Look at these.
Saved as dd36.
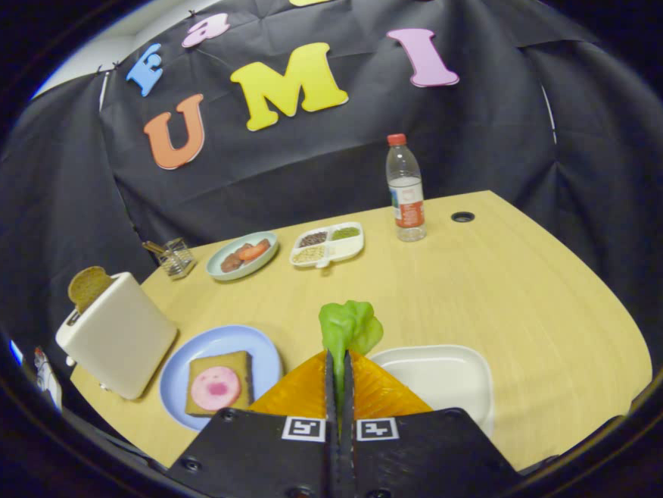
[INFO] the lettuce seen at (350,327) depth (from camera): 15.1 cm
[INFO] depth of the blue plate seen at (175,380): 24.5 cm
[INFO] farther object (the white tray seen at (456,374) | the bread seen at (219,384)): The bread
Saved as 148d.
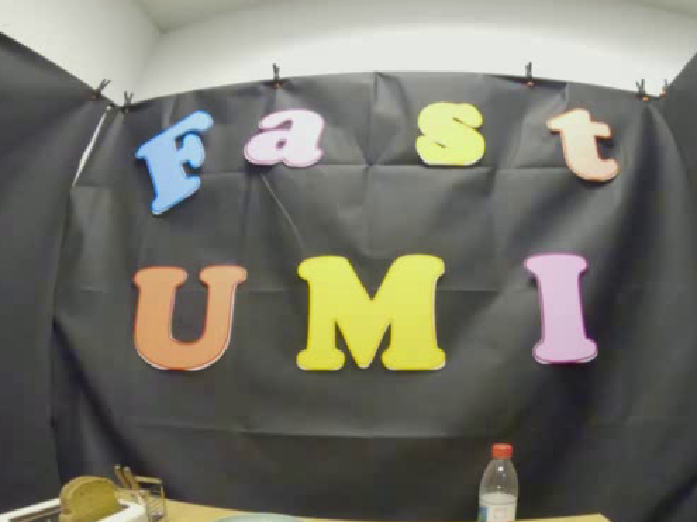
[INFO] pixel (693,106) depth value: 93.8 cm
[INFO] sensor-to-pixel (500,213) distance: 112.0 cm
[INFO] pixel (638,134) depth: 108.9 cm
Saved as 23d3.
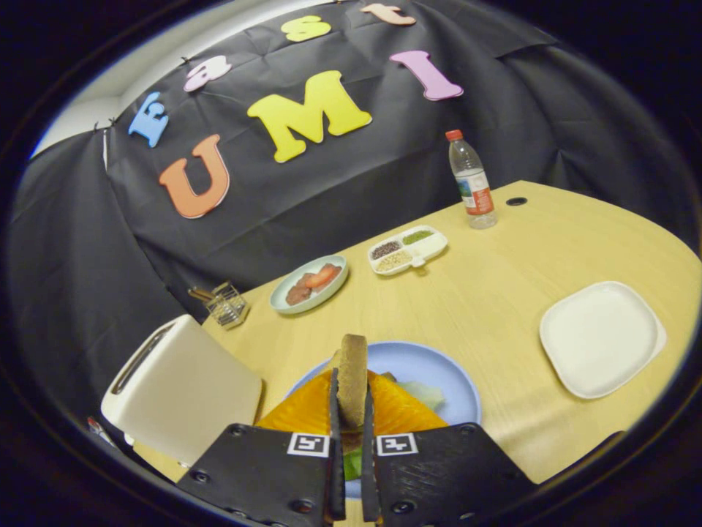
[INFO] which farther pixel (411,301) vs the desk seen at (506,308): Pixel (411,301)
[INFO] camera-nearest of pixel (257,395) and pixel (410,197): Pixel (257,395)
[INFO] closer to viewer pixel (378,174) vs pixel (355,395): Pixel (355,395)
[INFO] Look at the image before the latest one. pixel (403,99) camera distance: 128.5 cm
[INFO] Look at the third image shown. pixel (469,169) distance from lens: 36.4 cm
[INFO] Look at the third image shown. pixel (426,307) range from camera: 31.2 cm
